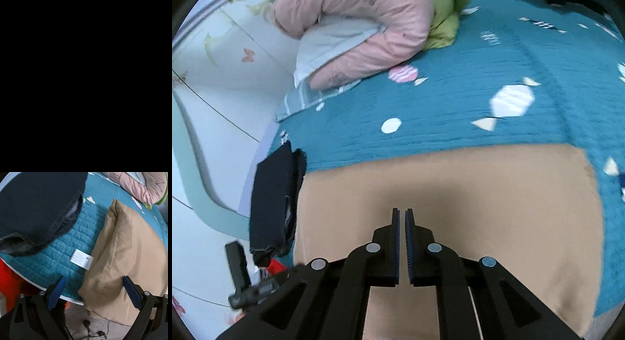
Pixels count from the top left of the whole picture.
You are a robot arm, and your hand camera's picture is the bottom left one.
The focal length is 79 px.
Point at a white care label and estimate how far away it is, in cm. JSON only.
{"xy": [81, 260], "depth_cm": 13.6}
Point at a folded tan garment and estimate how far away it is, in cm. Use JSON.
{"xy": [130, 252], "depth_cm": 12.3}
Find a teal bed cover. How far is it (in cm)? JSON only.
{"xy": [63, 254], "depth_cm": 12.9}
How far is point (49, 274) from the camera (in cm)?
11.2
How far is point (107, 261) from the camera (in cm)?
10.9
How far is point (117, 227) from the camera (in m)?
0.125
